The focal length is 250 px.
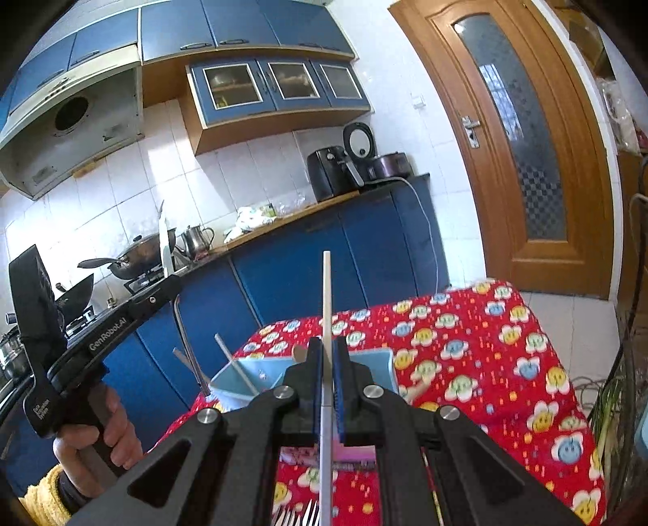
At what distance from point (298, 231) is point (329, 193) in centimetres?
44.8

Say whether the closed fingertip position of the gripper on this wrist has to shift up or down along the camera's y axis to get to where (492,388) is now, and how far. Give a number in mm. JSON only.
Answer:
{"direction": "down", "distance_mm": 83}

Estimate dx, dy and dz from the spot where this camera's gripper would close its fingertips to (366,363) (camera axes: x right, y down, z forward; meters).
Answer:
(0.037, 0.039, 0.087)

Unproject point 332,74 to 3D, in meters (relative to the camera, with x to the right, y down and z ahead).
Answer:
(0.047, -1.284, 1.149)

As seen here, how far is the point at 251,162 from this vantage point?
124.8 centimetres

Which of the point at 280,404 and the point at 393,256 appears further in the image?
the point at 393,256

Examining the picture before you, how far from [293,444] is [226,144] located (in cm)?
142.5

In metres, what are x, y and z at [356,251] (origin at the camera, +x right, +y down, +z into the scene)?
(0.136, -0.126, 1.054)

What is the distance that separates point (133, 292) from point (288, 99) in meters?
1.152

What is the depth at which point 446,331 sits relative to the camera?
341 millimetres

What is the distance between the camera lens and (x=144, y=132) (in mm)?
839

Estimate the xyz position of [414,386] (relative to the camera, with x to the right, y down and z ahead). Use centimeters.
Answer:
(10.9, 12.8, 26.9)

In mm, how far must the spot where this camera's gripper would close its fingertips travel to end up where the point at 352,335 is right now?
315

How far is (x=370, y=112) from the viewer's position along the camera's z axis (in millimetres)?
1382

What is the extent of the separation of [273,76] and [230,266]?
3.387 feet

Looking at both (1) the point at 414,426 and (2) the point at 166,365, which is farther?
(2) the point at 166,365

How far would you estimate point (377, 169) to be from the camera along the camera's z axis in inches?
51.85

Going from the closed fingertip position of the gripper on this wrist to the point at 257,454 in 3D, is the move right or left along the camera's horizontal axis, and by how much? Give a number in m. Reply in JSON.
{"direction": "left", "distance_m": 0.018}

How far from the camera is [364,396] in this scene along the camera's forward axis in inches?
3.08

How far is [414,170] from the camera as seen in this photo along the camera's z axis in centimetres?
139.8

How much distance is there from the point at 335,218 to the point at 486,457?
974 millimetres

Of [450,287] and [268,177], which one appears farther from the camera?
[450,287]

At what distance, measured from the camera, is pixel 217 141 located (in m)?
1.026

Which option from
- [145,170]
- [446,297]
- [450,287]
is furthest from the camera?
[450,287]

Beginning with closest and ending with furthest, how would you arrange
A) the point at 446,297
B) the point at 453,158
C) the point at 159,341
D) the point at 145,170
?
the point at 446,297 < the point at 159,341 < the point at 145,170 < the point at 453,158

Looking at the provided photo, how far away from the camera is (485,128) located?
896mm

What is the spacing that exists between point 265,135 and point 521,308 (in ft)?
4.805
